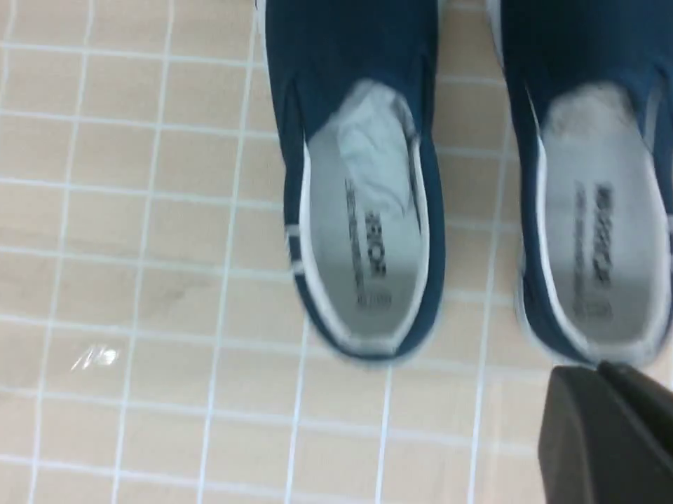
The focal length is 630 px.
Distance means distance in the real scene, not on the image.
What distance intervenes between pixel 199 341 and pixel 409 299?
0.12m

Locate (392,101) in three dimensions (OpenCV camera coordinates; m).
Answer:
(0.025, -0.068, 0.285)

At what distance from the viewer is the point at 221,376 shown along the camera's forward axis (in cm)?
34.8

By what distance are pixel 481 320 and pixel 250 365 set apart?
12.7 centimetres

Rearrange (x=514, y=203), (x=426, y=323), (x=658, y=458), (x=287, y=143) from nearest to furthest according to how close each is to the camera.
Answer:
(x=658, y=458), (x=426, y=323), (x=287, y=143), (x=514, y=203)

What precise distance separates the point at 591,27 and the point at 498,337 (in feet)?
0.51

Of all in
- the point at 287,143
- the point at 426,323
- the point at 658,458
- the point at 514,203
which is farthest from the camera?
the point at 514,203

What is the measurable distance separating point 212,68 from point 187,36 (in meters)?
0.02

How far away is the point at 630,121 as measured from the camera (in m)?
0.28

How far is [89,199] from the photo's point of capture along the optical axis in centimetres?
36.3

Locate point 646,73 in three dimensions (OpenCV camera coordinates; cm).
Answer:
(12.6, -7.3, 25.8)

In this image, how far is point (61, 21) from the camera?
372 millimetres

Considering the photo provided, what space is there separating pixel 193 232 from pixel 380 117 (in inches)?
4.99

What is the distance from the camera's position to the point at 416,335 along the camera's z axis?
10.72 inches

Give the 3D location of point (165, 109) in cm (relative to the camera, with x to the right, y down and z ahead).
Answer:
(-9.6, -8.1, 36.1)

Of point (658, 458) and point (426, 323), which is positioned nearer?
point (658, 458)

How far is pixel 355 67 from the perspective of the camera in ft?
0.90

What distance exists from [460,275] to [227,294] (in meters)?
0.13

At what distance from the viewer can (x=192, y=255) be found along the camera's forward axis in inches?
13.97

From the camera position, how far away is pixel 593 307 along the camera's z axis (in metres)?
0.28

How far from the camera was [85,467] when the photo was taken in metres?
0.35

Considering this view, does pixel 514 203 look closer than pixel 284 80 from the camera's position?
No
